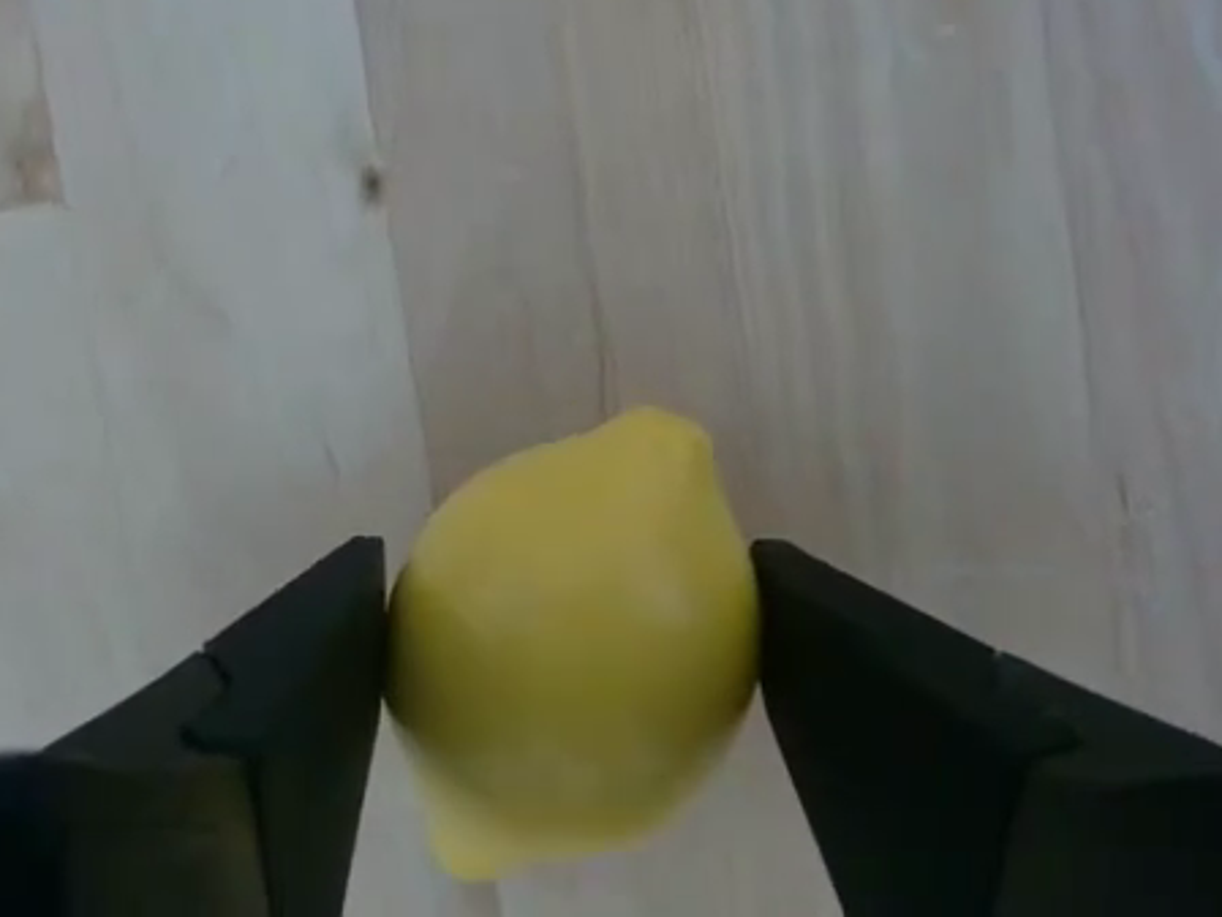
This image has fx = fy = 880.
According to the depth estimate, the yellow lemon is 8 cm from the camera.
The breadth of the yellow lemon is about 4 cm.
